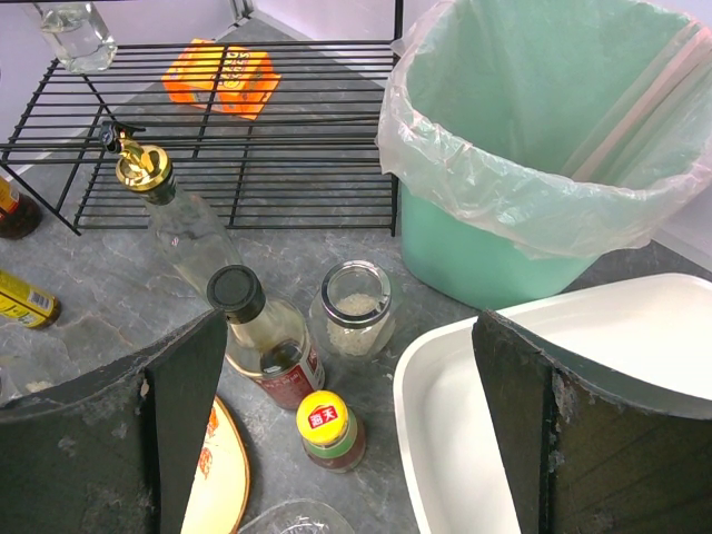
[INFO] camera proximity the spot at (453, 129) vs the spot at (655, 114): The spot at (655, 114)
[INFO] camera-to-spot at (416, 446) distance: 39.2 centimeters
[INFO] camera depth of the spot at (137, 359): 10.1 centimeters
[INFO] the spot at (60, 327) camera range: 52.1 centimeters
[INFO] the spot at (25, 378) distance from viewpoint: 49.3 centimeters
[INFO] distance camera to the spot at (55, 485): 6.4 centimeters
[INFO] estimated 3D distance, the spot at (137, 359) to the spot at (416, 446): 34.1 centimeters
